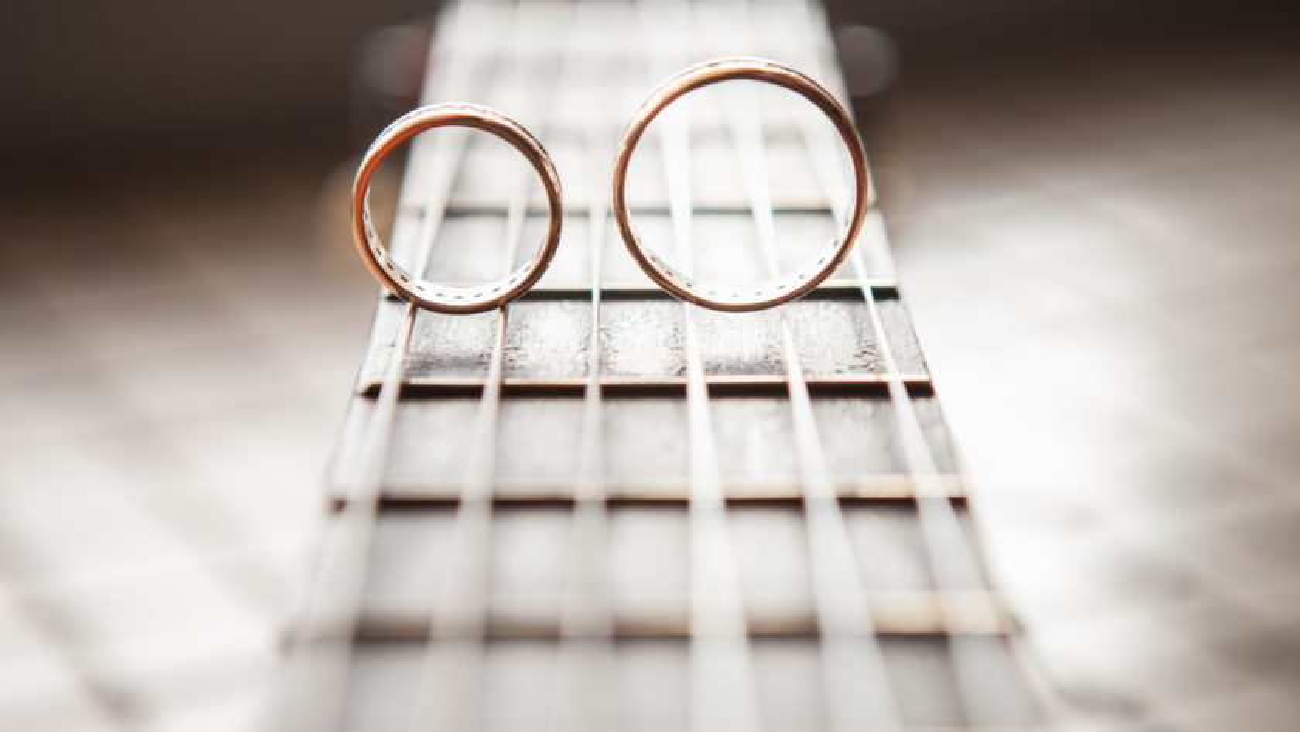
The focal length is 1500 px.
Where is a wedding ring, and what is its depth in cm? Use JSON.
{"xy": [746, 291], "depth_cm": 13.9}
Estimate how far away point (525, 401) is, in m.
0.13
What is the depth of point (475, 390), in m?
0.14
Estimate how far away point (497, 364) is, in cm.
13.6
